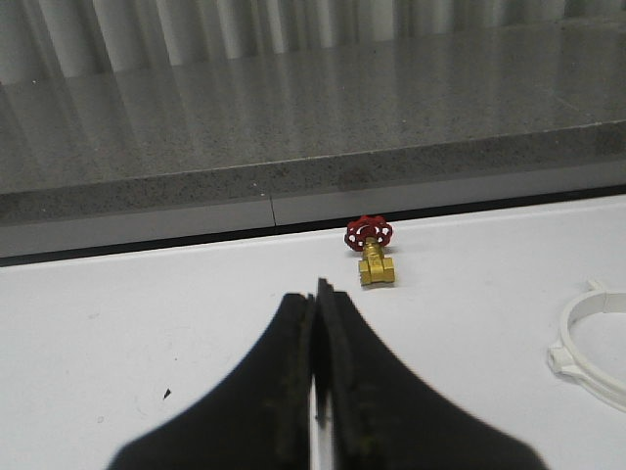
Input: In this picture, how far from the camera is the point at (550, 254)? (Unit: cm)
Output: 48.9
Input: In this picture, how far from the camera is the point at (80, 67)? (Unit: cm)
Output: 108.9
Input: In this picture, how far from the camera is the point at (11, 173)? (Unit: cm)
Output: 59.8
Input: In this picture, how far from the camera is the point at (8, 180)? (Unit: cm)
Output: 57.9
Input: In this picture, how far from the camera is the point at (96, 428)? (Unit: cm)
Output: 36.8
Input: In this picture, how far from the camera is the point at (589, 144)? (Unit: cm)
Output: 52.9
